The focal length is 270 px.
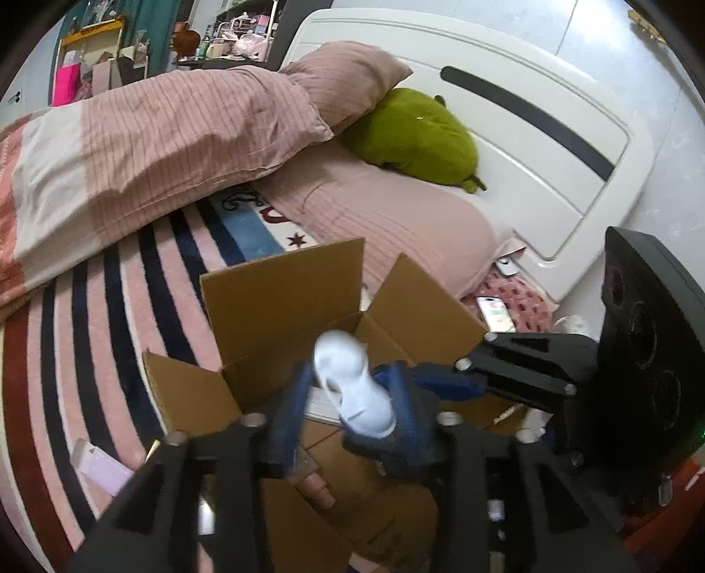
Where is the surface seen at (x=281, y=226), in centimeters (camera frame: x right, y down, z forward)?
(-12.6, -13.1, 46.5)

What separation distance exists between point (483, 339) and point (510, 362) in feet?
0.070

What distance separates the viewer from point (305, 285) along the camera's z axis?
19.2 centimetres

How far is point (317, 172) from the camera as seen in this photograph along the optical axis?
49.1 cm

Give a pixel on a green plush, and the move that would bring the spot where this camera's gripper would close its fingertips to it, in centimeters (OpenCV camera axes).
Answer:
[418,137], offset (14.5, -38.0, 36.1)

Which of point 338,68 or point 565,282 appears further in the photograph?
point 565,282

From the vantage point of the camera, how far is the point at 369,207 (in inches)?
17.09

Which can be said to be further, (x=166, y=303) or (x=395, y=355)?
(x=166, y=303)

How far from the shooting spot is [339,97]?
413 millimetres

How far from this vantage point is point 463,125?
1.849 feet

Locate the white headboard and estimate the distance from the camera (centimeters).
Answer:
(506, 146), 50.8 centimeters

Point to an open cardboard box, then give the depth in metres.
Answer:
(282, 300), 0.183 metres

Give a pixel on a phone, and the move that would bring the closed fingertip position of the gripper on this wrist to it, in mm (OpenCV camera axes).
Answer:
(495,313), offset (266, -7, 316)

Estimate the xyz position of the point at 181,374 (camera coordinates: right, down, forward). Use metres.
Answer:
(-0.091, 0.041, 0.120)

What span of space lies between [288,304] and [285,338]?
1.17 inches

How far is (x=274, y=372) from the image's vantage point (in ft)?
0.726

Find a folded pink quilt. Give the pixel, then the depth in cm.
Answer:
(154, 146), 28.0 cm

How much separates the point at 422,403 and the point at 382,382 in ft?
0.126

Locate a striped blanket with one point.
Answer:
(88,335)

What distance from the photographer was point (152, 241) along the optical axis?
36.0cm

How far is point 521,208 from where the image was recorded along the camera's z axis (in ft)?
1.765

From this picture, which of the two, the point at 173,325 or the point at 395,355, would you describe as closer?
the point at 395,355

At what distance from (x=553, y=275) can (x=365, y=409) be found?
65.3 centimetres
